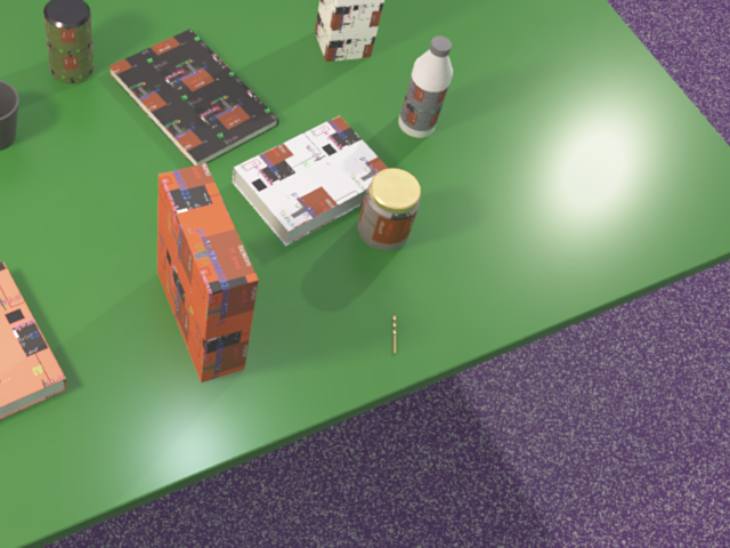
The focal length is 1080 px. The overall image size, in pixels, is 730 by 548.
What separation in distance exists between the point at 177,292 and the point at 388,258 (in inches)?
12.86

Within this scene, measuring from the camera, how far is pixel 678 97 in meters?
1.837

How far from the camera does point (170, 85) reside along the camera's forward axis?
5.389ft

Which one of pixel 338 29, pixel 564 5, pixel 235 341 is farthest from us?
pixel 564 5

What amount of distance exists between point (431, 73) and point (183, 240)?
0.512 meters

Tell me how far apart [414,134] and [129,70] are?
450mm

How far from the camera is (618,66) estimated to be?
1855mm

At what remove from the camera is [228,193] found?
156.8 centimetres

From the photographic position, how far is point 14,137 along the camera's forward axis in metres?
1.545

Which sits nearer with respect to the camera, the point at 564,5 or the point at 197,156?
the point at 197,156

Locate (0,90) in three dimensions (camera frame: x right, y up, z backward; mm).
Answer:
(-517, 260, -1523)

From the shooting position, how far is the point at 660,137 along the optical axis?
5.833ft

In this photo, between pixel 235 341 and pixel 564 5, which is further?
pixel 564 5

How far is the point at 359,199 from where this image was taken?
1.582 m

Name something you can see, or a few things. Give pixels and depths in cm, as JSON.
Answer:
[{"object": "book", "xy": [193, 97], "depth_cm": 163.6}, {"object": "box", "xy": [204, 272], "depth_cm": 122.9}, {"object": "bottle", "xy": [427, 89], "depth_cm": 160.1}]

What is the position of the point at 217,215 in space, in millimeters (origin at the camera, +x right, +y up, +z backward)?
(-175, 70, -1276)

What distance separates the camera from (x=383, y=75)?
1.750 m

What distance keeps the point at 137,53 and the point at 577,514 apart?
1.164m
